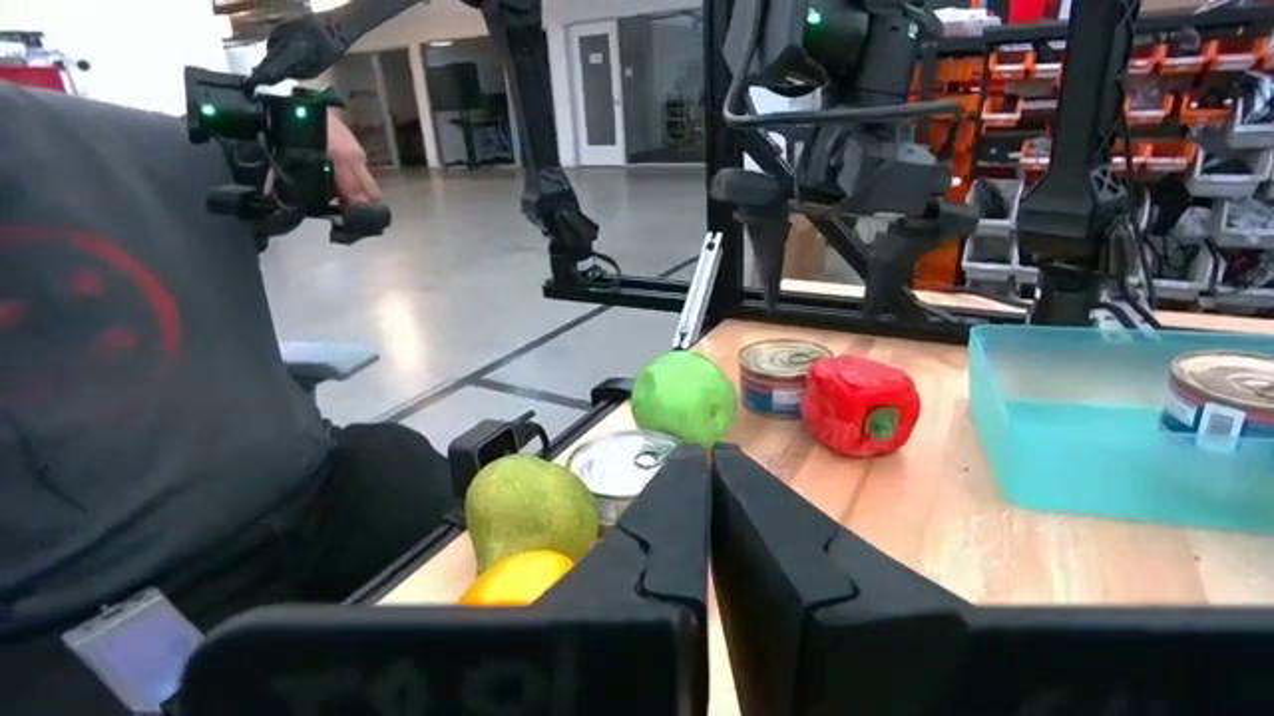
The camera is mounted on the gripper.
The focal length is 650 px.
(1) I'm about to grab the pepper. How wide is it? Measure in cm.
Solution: 8.7
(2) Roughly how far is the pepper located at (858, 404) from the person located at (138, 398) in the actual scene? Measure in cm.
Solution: 56.0
